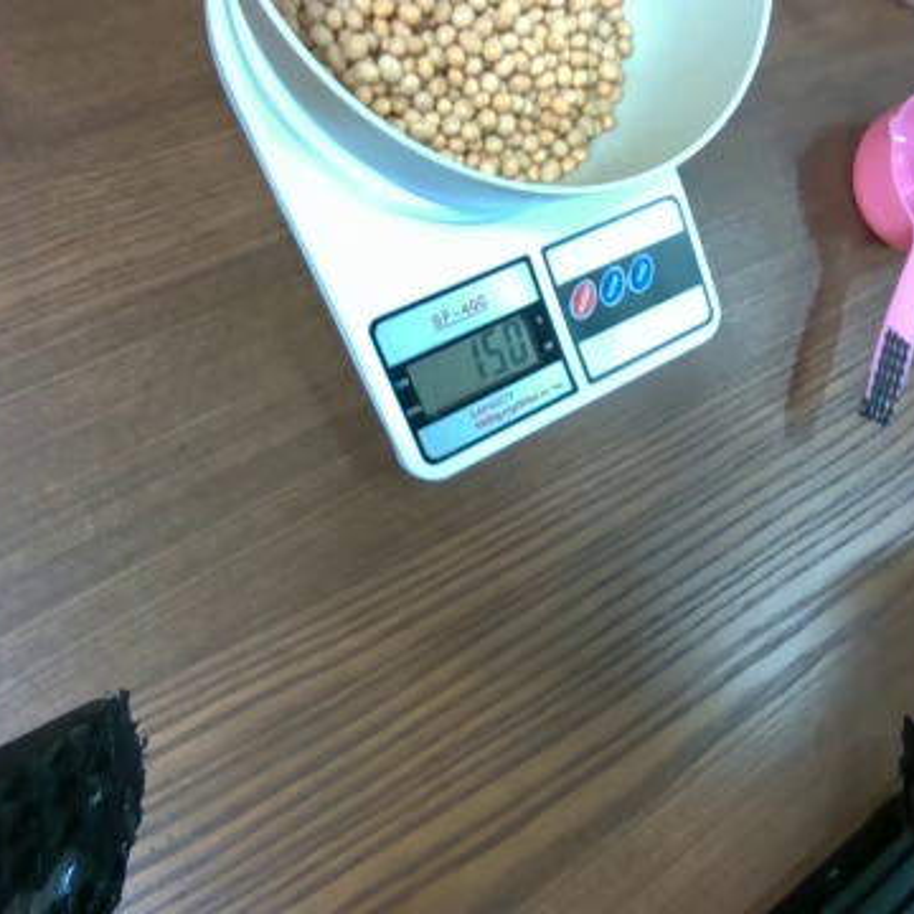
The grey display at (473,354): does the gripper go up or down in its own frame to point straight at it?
down

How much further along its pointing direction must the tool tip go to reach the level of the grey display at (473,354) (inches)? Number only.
8.4

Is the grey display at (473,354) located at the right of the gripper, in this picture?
Nope.

